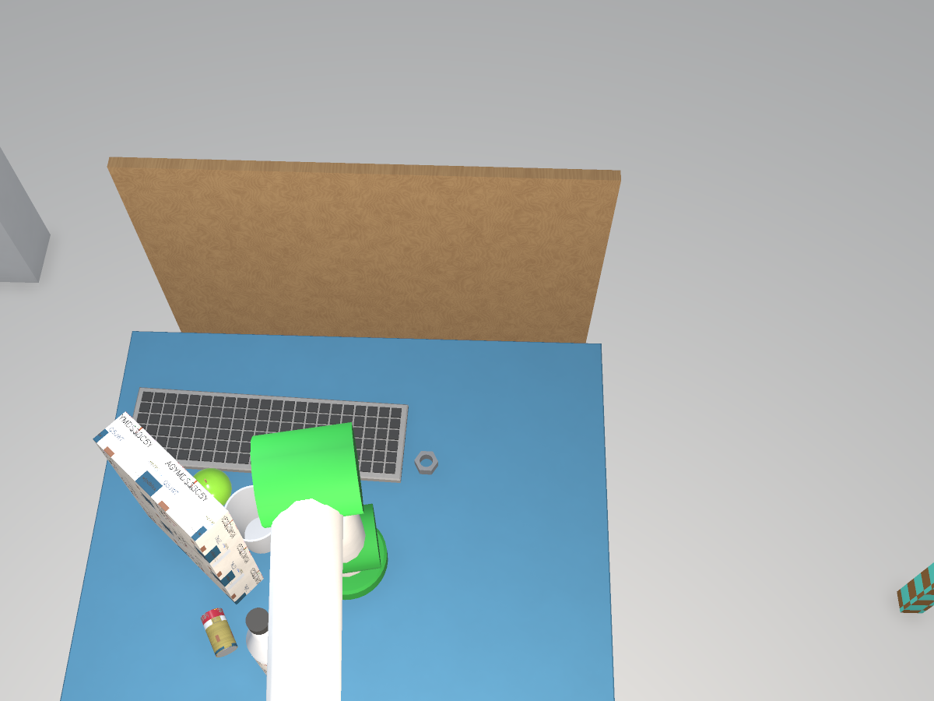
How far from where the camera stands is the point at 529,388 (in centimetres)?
178.3

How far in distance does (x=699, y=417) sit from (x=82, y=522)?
1.414m

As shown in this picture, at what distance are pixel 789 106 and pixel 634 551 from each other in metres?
1.362

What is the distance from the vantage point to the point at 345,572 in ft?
5.056

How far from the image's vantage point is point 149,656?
1.573 metres

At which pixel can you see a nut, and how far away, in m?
[423,456], 1.713 m

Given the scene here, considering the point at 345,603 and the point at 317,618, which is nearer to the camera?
the point at 317,618

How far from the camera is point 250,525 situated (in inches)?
65.51

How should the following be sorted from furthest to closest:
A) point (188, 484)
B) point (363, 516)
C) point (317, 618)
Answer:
point (363, 516) → point (188, 484) → point (317, 618)

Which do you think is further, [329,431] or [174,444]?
[174,444]

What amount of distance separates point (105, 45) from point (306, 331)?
4.663 feet

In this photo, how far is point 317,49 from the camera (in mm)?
3086

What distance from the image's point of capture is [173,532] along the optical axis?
1.524 meters

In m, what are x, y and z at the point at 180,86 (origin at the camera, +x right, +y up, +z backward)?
(-0.789, 0.725, -3.016)

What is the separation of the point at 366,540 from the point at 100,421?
1.244m

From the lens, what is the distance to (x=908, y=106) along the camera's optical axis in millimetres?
3008

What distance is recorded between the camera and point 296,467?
1.051m

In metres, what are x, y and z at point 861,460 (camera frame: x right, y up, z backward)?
(0.901, -0.252, -2.508)

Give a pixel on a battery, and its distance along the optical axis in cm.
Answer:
[219, 632], 155.8 cm
